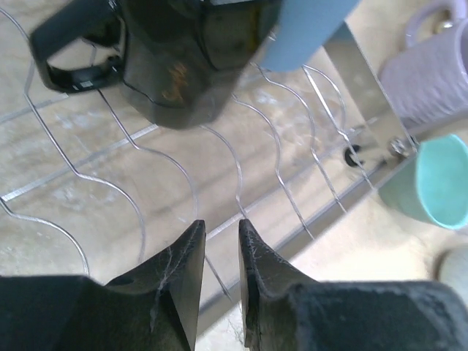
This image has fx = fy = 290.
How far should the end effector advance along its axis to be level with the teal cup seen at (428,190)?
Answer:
11.5 centimetres
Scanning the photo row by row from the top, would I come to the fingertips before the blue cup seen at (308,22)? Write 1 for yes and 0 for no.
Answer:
0
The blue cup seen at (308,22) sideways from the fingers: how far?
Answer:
5.3 centimetres to the right
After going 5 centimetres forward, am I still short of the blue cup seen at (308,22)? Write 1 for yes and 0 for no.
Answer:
1
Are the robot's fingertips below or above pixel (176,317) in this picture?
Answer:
Above
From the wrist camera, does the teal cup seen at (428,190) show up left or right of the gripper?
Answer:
Right
